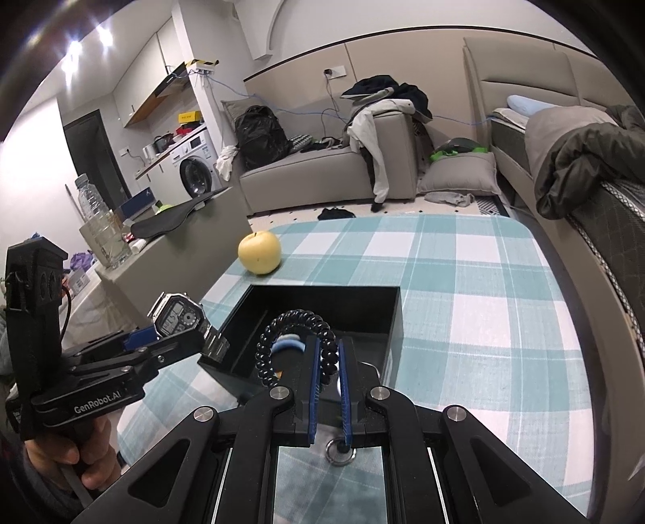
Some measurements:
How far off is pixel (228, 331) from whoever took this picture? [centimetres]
24.6 cm
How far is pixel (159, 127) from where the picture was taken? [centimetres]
222.0 cm
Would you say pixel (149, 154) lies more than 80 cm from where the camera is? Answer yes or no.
yes
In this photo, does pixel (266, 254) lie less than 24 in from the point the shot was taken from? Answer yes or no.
yes
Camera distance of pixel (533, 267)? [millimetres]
272 mm
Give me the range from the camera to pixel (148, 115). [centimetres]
213.7 cm
